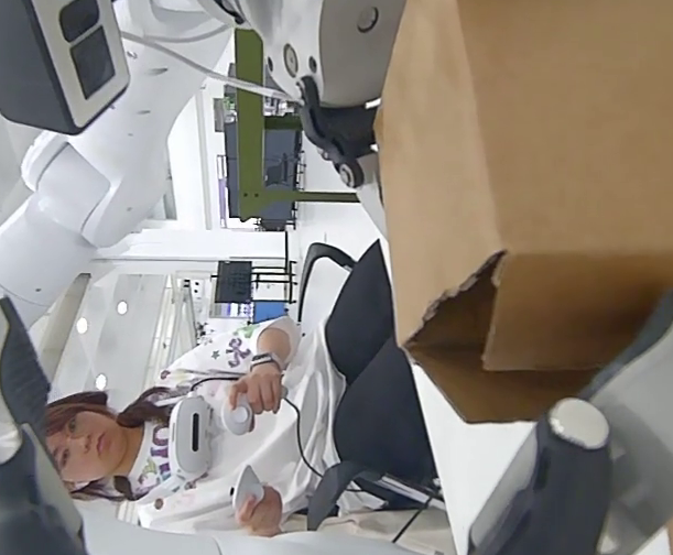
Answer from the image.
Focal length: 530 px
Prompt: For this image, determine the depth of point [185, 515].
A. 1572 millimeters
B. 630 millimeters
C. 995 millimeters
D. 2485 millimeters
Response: C

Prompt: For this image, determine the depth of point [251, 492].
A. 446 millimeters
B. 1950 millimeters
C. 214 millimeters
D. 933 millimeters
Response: D

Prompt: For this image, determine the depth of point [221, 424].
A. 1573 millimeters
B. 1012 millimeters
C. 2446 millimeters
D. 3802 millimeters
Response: B

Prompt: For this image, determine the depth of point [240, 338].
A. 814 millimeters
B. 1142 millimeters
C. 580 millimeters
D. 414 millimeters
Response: B

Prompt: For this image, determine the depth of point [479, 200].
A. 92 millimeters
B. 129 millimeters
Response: A

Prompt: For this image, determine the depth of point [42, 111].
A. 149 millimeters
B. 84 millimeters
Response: A

